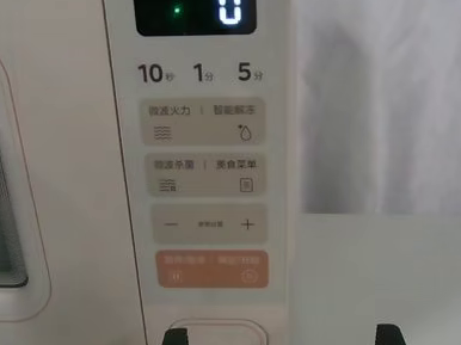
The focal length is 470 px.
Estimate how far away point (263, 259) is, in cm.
24.3
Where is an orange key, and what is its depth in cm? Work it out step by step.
Location: (213, 270)
Edge pixels: (157, 269), (268, 269)
Span in the image = 268 - 157 = 111 px
True span ≈ 5.8 cm
Distance = focal length * true span / span in the image = 470 * 5.8 / 111 = 24.6 cm
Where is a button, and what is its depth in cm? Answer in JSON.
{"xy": [223, 340], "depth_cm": 26.2}
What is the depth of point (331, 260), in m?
0.421
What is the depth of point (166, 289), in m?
0.251
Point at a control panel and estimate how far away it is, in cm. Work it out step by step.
Location: (201, 134)
Edge pixels: (123, 152), (290, 148)
Span in the image = sqrt((290 - 123)^2 + (152 - 148)^2) = 167 px
True span ≈ 7.9 cm
Distance = focal length * true span / span in the image = 470 * 7.9 / 167 = 22.2 cm
